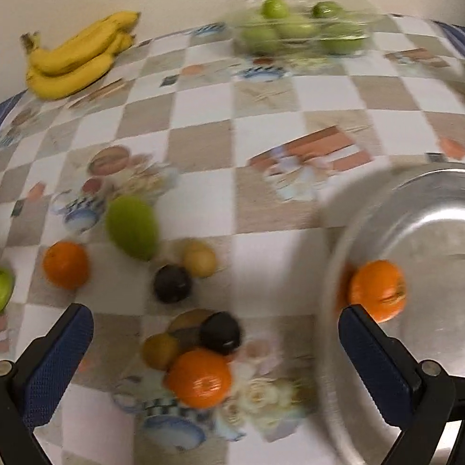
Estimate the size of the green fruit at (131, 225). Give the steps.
Physical size ≈ 4.3 cm
Edges: (129, 255), (134, 196)
Size in the image = sqrt((134 - 129)^2 + (255 - 196)^2) = 59 px
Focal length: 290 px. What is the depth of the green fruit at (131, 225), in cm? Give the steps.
Depth = focal length * physical size / size in the image = 290 * 4.3 / 59 = 21.1 cm
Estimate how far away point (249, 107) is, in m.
0.269
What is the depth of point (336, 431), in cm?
10.8
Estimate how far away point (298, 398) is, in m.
0.147
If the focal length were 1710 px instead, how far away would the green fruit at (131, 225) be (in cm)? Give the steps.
Depth = focal length * physical size / size in the image = 1710 * 4.3 / 59 = 124.6 cm
